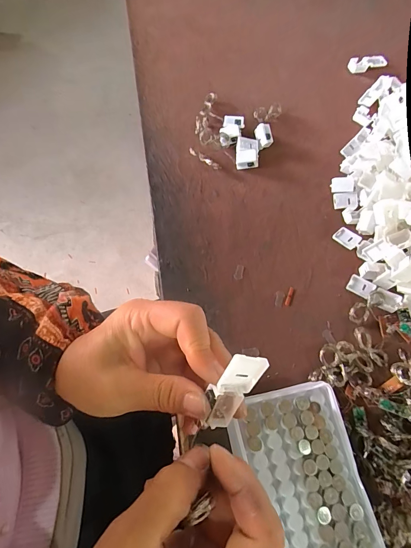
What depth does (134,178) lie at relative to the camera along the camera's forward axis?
4.039ft

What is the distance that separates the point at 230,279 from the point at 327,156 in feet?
0.738

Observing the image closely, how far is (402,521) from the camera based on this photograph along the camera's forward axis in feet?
0.797

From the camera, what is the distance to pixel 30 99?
53.92 inches

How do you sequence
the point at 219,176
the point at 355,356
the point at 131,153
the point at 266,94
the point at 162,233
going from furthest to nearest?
the point at 131,153 > the point at 266,94 > the point at 219,176 > the point at 162,233 > the point at 355,356

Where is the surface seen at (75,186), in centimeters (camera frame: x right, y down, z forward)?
(-51.7, -34.8, 126.1)

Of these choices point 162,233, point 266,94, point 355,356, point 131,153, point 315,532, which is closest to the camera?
point 315,532

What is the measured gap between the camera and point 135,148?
130.6 cm

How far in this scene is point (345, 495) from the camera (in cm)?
25.2

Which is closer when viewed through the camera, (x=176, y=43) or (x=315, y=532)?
(x=315, y=532)

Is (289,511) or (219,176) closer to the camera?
(289,511)

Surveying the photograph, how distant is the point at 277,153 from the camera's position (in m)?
0.423

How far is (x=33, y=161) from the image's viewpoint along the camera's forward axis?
1.324 meters

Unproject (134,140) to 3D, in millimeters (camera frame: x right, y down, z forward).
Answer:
(-297, -562, 1326)

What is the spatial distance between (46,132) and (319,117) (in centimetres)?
125.8

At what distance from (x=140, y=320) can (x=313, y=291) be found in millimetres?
226

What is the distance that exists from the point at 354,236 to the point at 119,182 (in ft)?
3.475

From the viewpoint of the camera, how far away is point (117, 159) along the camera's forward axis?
4.284 ft

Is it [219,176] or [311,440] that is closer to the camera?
[311,440]

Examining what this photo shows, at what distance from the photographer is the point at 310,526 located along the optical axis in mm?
248

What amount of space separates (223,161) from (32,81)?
1.482 m

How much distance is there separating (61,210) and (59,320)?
3.683 feet

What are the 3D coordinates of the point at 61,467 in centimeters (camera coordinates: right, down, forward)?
(-14.6, 19.6, 32.0)
